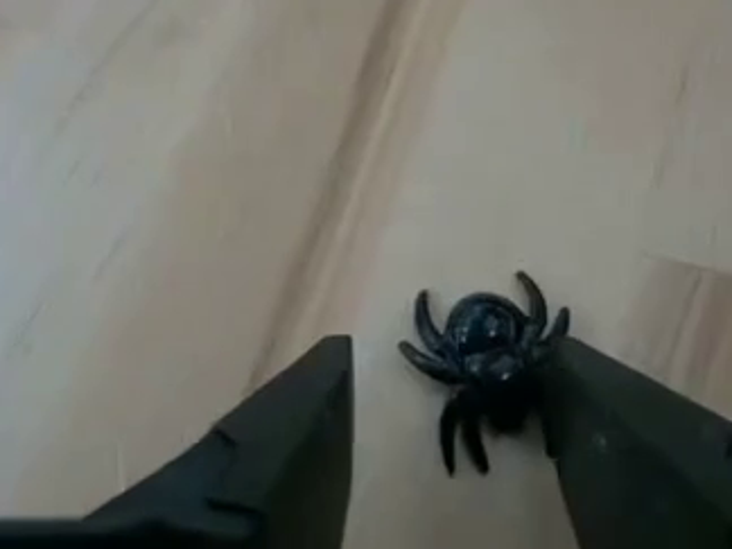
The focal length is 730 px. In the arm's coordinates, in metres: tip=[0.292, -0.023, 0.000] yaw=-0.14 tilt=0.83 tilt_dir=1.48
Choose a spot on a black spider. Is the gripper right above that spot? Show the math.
Black spider: pixel (482, 353)
Where the gripper would land: (452, 384)
Offset right in the image ≈ 0.004 m
Offset up in the image ≈ 0.005 m
Image right, in the arm's axes = (cos(yaw), sin(yaw)) = (cos(-0.14), sin(-0.14)) = (0.990, -0.140)
Image up, in the arm's axes = (-sin(yaw), cos(yaw)) = (0.140, 0.990)
Move = offset right × image right + offset up × image up = 0.004 × (0.990, -0.140) + 0.005 × (0.140, 0.990) = (0.005, 0.004) m
New position = tip + move = (0.292, -0.023) + (0.005, 0.004) = (0.297, -0.019) m
Length of the move = √(0.005² + 0.004²) = 0.006 m
Lined up (within 0.02 m)? 0.006 < 0.02, so yes
